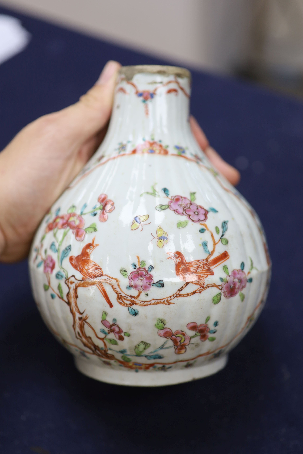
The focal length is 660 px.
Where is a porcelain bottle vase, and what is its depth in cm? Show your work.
Position in the image: (150, 247)
Endpoints: (147, 383), (152, 66)
Size in pixels = √((152 - 147)² + (383 - 66)²) = 317 px
Physical size ≈ 18.9 cm
Depth = focal length × physical size / size in pixels = 660 × 18.9 / 317 = 39.4 cm
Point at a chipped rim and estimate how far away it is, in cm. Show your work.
Position in the image: (154, 71)
Endpoints: (120, 70), (190, 71)
Size in pixels = √((190 - 120)² + (71 - 70)²) = 70 px
Physical size ≈ 4.5 cm
Depth = focal length × physical size / size in pixels = 660 × 4.5 / 70 = 42.4 cm
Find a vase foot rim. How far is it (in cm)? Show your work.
Position in the image: (149, 375)
Endpoints: (79, 371), (225, 365)
Size in pixels = √((225 - 79)² + (371 - 365)²) = 146 px
Physical size ≈ 9.0 cm
Depth = focal length × physical size / size in pixels = 660 × 9.0 / 146 = 40.7 cm
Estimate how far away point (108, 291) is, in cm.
37.6
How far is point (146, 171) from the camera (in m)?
0.40
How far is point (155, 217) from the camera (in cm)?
38.1
